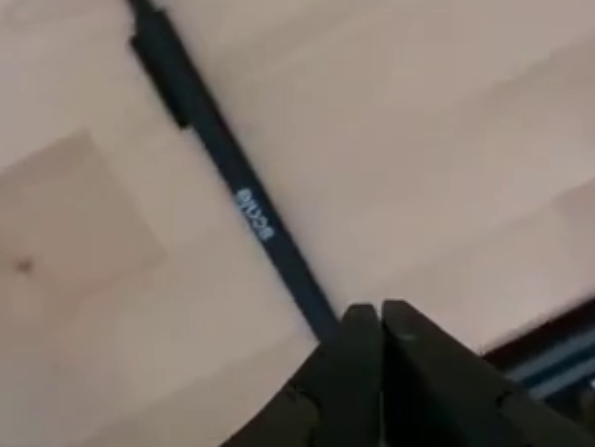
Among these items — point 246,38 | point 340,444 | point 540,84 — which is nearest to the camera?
point 340,444

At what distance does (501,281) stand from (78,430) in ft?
0.523

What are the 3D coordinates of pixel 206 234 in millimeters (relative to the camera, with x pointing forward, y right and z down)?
(206, -29, 4)

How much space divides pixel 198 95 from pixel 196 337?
0.272 feet

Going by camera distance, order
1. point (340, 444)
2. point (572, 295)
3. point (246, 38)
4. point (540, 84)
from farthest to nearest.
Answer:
point (572, 295) > point (540, 84) > point (246, 38) > point (340, 444)

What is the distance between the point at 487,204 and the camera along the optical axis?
8.66 inches

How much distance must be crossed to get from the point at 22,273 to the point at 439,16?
0.495 feet

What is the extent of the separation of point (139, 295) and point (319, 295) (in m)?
0.060

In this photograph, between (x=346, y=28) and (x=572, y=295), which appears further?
(x=572, y=295)

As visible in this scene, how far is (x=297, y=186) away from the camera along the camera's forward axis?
0.673 ft

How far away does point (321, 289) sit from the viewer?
219mm

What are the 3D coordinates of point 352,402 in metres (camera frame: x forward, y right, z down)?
(0.069, 0.006, 0.019)

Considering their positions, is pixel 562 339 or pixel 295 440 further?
pixel 562 339

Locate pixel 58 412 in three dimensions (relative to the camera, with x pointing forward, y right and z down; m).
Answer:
(0.220, -0.082, 0.065)

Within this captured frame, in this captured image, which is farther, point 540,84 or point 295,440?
point 540,84

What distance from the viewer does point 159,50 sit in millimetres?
181

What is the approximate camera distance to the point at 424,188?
21.3 cm

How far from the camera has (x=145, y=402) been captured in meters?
0.225

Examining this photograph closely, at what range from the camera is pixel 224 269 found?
8.33 inches

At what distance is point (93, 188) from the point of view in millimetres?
194

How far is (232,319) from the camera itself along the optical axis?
219mm

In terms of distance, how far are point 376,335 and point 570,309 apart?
0.181m
